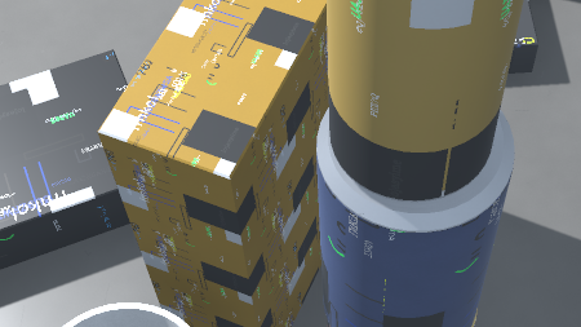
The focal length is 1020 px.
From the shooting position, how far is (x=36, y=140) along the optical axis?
59.7 cm

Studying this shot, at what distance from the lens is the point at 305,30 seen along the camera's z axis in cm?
42.1

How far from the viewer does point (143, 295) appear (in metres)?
0.582

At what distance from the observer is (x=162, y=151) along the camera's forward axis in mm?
391

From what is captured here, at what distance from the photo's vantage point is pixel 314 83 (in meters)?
0.448

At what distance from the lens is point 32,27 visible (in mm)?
696

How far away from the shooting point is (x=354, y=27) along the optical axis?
264 mm

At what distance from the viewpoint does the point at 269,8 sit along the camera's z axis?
1.405ft
